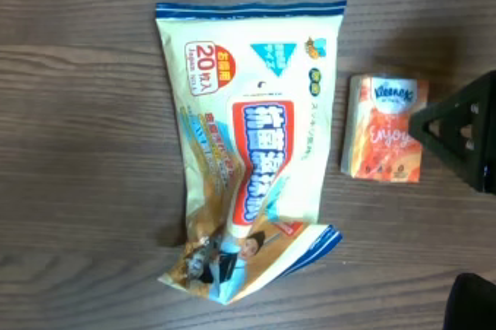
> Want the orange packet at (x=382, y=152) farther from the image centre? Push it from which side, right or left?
left
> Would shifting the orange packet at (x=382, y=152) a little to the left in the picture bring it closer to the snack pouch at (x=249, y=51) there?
yes
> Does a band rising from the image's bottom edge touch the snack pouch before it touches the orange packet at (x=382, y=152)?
no
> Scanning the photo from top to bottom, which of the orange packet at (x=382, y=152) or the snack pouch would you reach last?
the orange packet
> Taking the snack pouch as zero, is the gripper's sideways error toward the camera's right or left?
left
